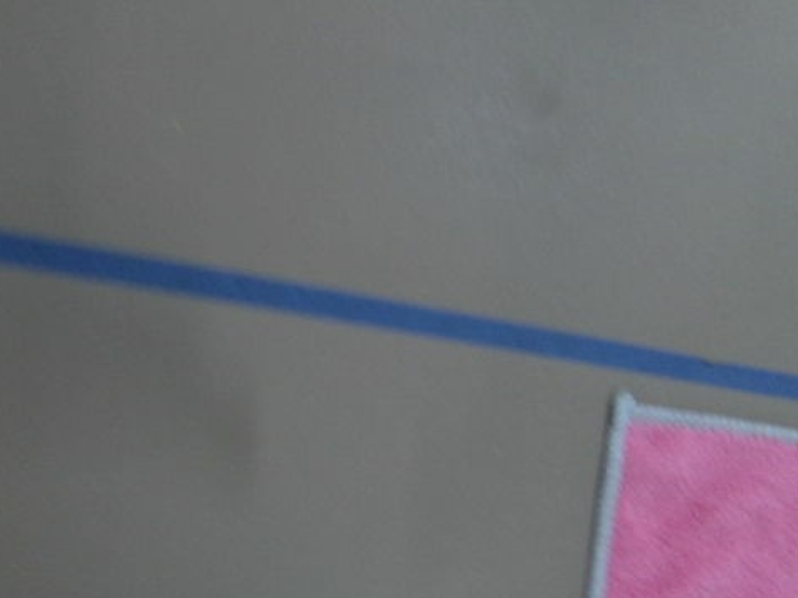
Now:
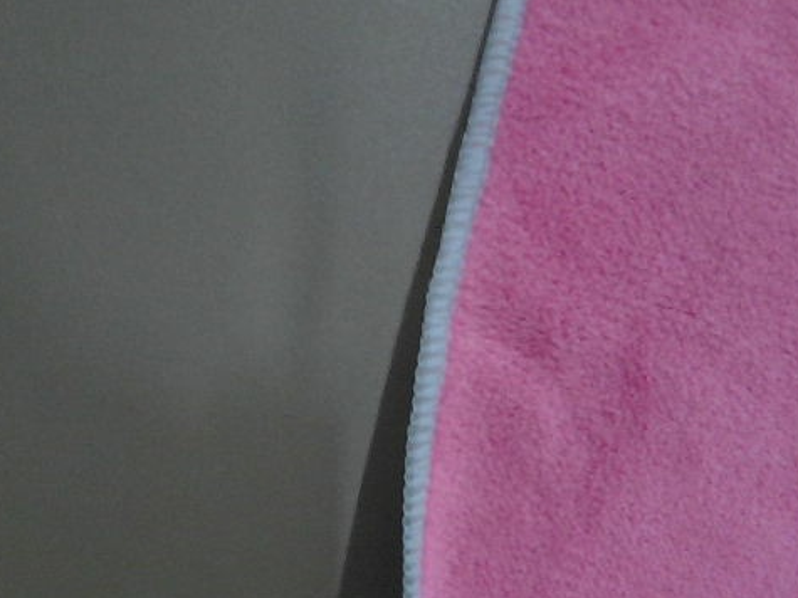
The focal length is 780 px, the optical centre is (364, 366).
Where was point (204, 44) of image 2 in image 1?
out of view
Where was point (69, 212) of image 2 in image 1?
out of view
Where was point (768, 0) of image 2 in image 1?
[750, 518]
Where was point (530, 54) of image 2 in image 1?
out of view
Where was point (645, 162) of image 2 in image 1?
out of view
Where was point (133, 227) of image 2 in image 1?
out of view
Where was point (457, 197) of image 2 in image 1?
out of view
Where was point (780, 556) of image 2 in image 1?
out of view
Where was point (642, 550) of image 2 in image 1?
out of view
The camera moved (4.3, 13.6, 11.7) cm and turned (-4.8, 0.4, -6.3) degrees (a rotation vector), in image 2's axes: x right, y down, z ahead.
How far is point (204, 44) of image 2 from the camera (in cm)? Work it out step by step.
Same point in image 1: out of view, so can't triangulate
Depth by eye ~ 14.8 cm
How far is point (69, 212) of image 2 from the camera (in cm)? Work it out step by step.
Same point in image 1: out of view, so can't triangulate
Depth by eye ~ 14.3 cm
